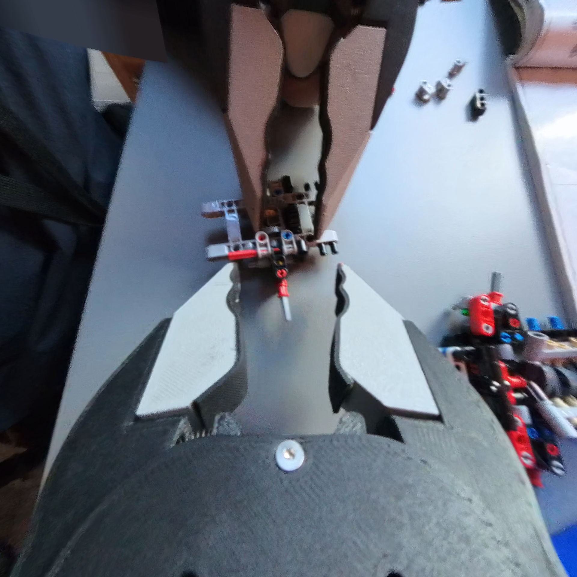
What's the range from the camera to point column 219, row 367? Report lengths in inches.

Estimated at 2.9 in.

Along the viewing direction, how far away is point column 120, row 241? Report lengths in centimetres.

Roughly 17.7 cm.

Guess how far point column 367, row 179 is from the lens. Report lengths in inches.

About 7.6 in.

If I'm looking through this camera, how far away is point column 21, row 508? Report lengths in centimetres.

69.6 cm from the camera.

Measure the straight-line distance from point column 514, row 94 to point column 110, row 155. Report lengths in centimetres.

I'd say 35.2 cm.

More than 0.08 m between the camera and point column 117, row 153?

yes

